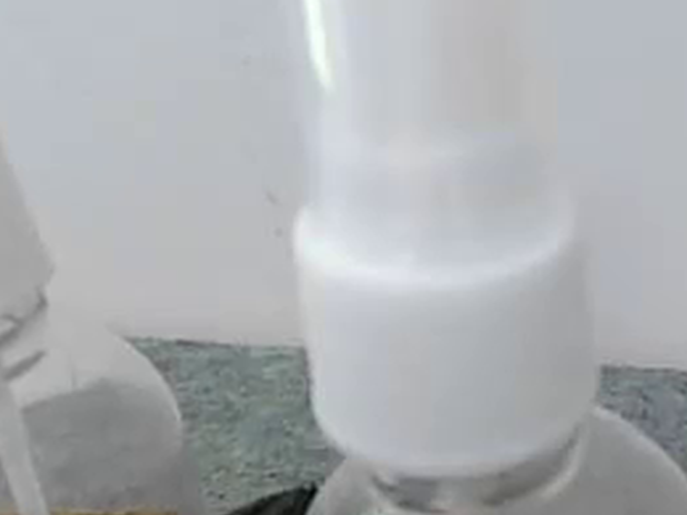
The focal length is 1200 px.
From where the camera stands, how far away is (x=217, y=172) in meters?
0.498

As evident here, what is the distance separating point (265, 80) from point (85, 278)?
0.142 meters

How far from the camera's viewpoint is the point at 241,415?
1.613ft

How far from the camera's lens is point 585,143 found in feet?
1.414

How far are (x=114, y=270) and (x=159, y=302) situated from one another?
2.4 centimetres

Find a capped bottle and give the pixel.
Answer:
(455,423)

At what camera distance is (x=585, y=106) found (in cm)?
42.3

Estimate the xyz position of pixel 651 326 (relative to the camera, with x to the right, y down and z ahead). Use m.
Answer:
(0.121, 0.027, 0.461)

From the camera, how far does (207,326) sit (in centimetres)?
54.2

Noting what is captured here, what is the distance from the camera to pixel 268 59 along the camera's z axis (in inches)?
18.14

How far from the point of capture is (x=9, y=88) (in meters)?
0.511

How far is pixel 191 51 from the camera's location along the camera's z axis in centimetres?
47.1

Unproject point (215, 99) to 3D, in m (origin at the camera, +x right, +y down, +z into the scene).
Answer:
(-0.049, -0.062, 0.479)
